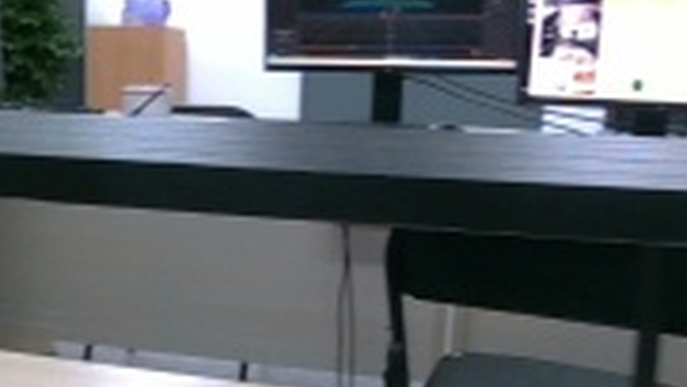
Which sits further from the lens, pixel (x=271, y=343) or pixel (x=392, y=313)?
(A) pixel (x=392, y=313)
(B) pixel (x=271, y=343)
(B)
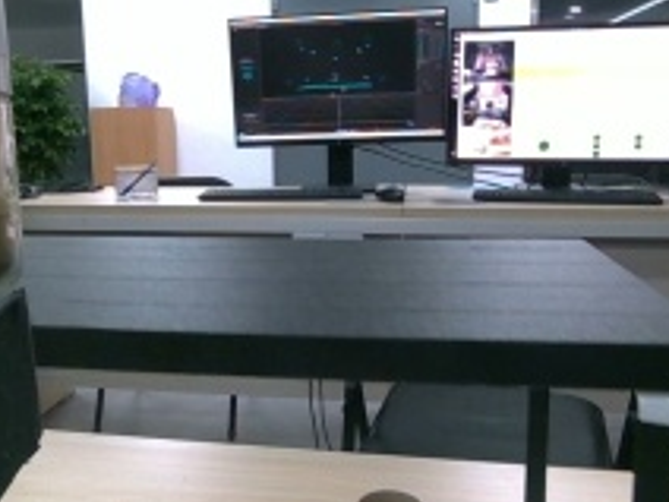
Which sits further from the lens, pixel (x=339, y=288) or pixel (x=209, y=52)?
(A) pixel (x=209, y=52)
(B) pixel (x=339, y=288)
(A)
